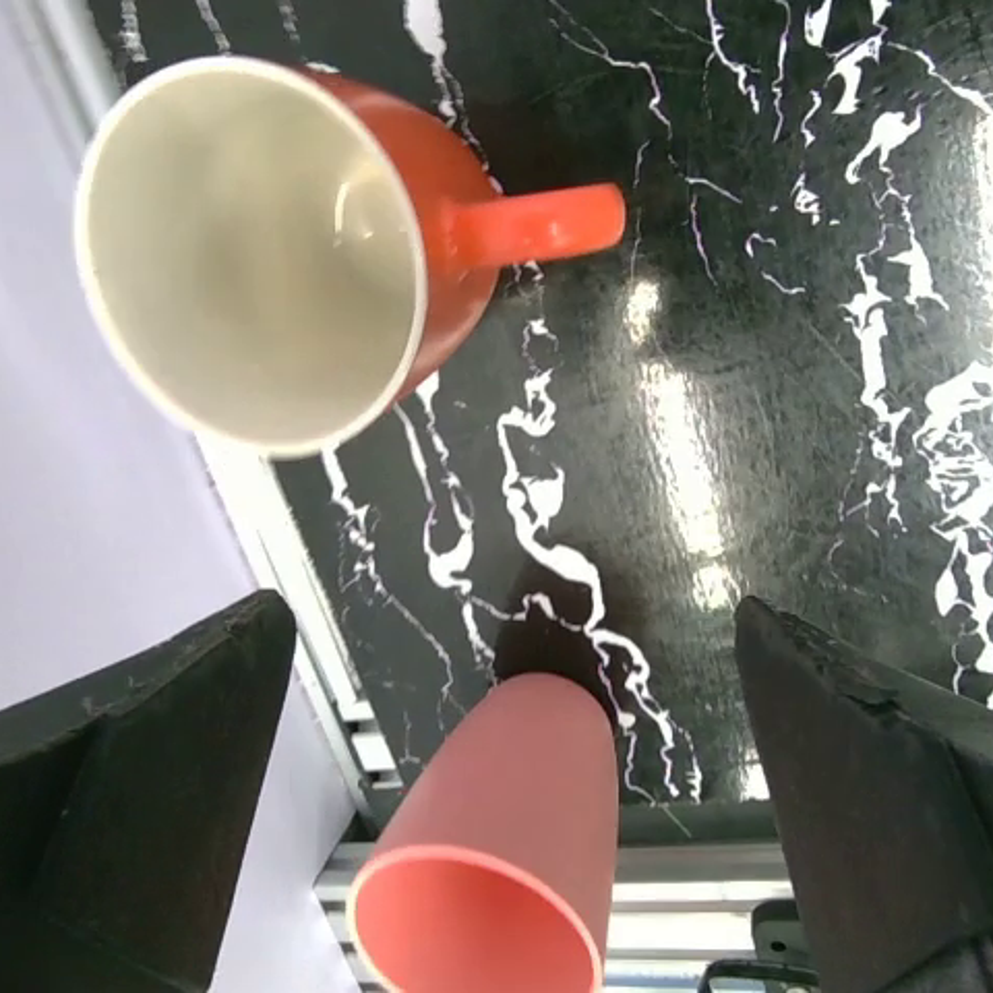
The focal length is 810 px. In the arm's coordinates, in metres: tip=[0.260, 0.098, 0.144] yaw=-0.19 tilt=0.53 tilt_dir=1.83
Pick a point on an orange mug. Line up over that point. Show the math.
Orange mug: at (290, 238)
Going straight down, the gripper lands at: (619, 413)
Gap right in the image ≈ -0.092 m
Gap up in the image ≈ 0.056 m
Image right, in the arm's axes = (cos(yaw), sin(yaw)) = (cos(-0.19), sin(-0.19)) = (0.982, -0.189)
Image up, in the arm's axes = (-sin(yaw), cos(yaw)) = (0.189, 0.982)
Move = gap right * image right + gap up * image up = -0.092 * (0.982, -0.189) + 0.056 * (0.189, 0.982) = (-0.080, 0.072) m
New position = tip + move = (0.260, 0.098) + (-0.080, 0.072) = (0.180, 0.170) m
Distance to move = sqrt((-0.080)^2 + 0.072^2) = 0.108 m
Lined up to begin with (within 0.02 m)? 0.108 >= 0.02, so no
